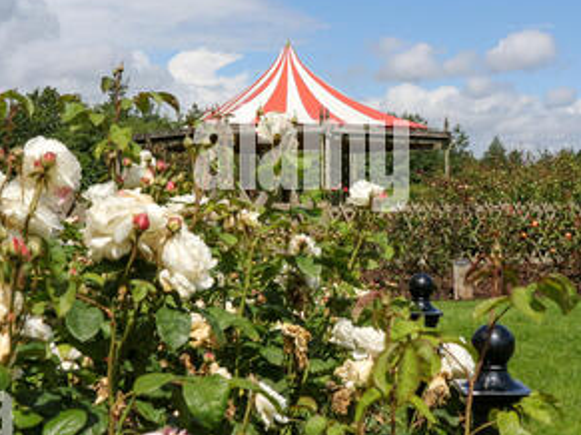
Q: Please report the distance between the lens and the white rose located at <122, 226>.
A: 114.1 cm.
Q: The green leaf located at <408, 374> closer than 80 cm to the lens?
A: No.
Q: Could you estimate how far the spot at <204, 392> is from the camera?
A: 112.1 cm.
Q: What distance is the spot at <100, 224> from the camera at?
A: 115.1 cm.
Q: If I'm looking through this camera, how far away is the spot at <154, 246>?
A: 117.2 cm.
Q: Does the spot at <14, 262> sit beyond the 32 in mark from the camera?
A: Yes.
